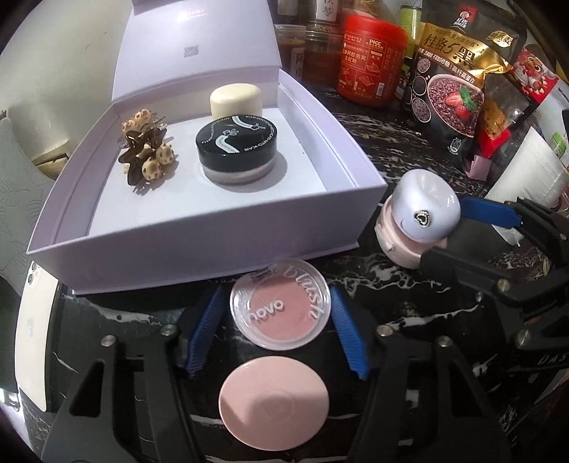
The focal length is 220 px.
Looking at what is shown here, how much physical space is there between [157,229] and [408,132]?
1.097 feet

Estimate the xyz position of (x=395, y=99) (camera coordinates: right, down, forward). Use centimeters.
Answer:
(24.1, -26.2, 34.0)

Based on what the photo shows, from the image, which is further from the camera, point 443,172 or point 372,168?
point 443,172

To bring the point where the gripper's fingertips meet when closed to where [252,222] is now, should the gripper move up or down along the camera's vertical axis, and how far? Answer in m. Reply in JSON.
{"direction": "up", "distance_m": 0.037}

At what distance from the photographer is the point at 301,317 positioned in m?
0.11

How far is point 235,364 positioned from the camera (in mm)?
102

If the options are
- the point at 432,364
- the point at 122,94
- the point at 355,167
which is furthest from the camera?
the point at 122,94

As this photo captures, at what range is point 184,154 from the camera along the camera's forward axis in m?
0.20

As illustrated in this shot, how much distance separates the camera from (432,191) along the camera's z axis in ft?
0.36

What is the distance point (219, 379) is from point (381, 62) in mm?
394

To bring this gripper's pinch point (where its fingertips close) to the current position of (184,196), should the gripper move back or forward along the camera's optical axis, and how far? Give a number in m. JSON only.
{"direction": "forward", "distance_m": 0.035}

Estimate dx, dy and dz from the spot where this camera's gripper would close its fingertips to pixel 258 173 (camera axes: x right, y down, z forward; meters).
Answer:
(-0.015, -0.078, 0.038)

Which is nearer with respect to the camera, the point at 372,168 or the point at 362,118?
the point at 372,168

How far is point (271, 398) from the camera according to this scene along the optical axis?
0.07m

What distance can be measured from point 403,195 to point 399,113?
29.3 centimetres

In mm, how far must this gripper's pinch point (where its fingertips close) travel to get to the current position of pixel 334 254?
45

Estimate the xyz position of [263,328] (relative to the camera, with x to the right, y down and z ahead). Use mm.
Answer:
(-7, 53, 107)

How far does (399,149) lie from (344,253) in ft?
0.58

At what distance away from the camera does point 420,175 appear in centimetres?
11.7

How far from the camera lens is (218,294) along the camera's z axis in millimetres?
109

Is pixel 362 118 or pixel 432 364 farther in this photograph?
pixel 362 118

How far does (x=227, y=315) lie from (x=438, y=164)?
0.959 feet

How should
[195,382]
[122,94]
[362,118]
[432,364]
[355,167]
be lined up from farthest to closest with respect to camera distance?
[362,118]
[122,94]
[355,167]
[195,382]
[432,364]

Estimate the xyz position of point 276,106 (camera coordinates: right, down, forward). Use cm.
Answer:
(-0.2, -16.2, 26.0)

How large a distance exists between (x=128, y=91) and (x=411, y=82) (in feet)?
1.39

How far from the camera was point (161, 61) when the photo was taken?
0.19 metres

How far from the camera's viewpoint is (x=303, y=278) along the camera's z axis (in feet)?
0.40
